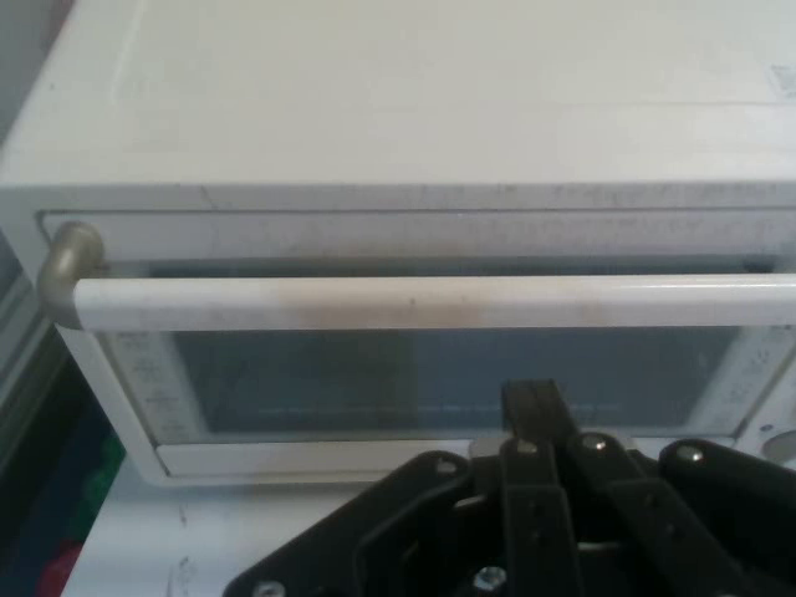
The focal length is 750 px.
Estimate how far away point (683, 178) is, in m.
0.338
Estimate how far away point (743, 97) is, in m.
0.374
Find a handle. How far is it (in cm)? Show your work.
Position in the image: (424, 302)
Edges: (39, 274), (768, 325)
Size in pixels = √((768 − 39)² + (325 − 274)²) = 731 px
Real size ≈ 31.5 cm
Depth = focal length × real size ÷ size in pixels = 750 × 31.5 ÷ 731 = 32.3 cm
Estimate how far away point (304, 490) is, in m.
0.573
